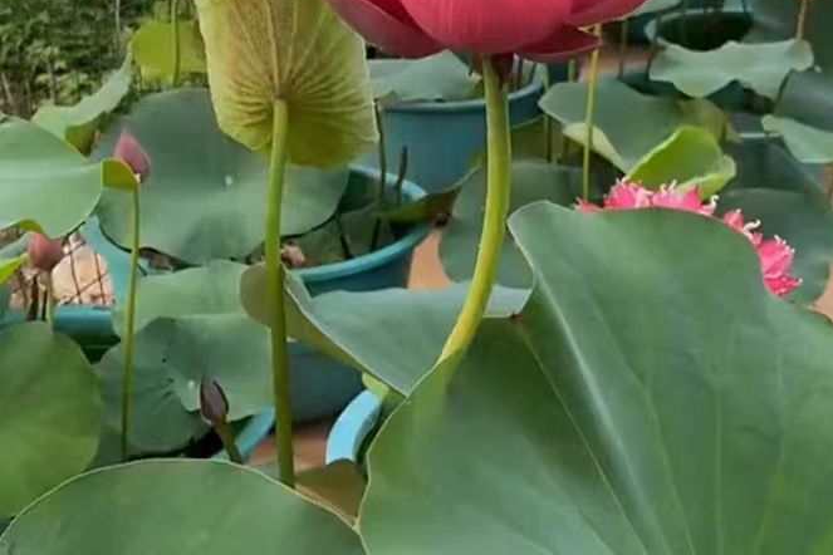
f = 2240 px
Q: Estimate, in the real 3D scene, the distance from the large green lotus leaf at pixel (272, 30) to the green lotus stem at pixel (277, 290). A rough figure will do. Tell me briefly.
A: Estimated: 13 centimeters.
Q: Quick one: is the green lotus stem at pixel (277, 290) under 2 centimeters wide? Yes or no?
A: yes
